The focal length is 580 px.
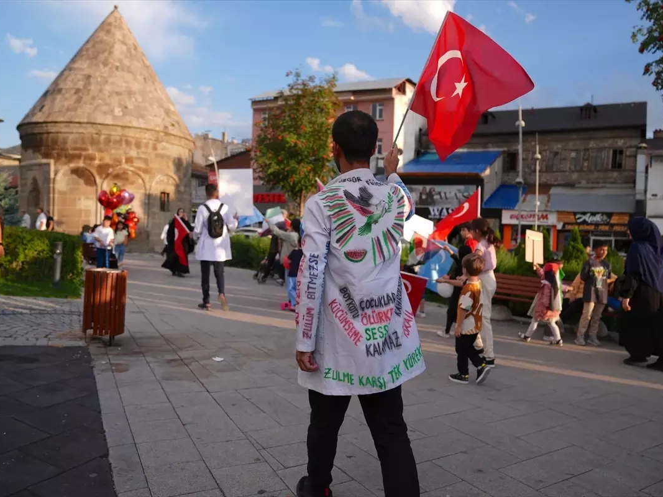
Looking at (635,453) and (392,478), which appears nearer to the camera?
(392,478)

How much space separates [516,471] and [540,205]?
33.8 m

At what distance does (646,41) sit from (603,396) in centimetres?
681

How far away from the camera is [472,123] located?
4.27 metres

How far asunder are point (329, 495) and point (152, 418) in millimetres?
1751

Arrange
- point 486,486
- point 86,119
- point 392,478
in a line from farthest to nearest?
point 86,119 > point 486,486 > point 392,478

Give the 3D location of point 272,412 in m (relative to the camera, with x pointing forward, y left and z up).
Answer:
(4.49, 0.46, -1.27)

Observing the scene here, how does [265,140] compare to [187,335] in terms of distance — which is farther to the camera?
[265,140]

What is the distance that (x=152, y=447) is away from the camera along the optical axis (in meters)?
3.62

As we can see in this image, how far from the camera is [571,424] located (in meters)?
4.75

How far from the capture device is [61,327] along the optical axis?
7228mm

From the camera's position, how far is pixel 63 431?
12.3 feet

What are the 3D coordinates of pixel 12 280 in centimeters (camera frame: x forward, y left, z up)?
(1099, 608, -61)

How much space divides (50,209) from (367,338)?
23462mm

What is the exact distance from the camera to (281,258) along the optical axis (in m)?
14.8

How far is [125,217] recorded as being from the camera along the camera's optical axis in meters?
15.2

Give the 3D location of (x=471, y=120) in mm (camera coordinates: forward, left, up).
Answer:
(4287, -1033, 940)

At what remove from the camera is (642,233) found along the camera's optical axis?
715cm

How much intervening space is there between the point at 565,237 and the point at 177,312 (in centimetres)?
2967

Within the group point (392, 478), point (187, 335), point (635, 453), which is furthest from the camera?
point (187, 335)

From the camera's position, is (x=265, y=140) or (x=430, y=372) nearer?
(x=430, y=372)

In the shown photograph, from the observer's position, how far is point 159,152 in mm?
24412

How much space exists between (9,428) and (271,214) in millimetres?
9318
